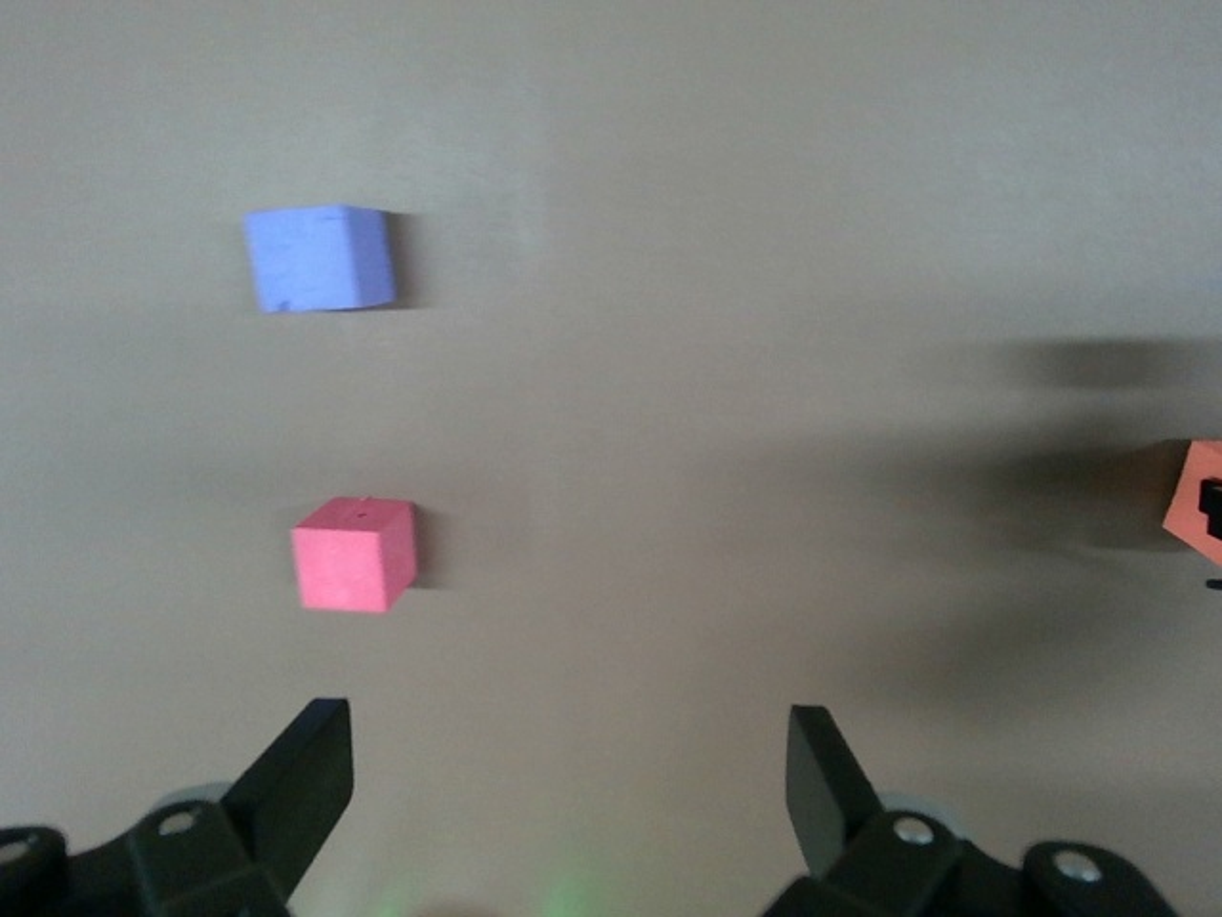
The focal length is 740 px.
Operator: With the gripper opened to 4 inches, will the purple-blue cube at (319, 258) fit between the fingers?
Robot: Yes
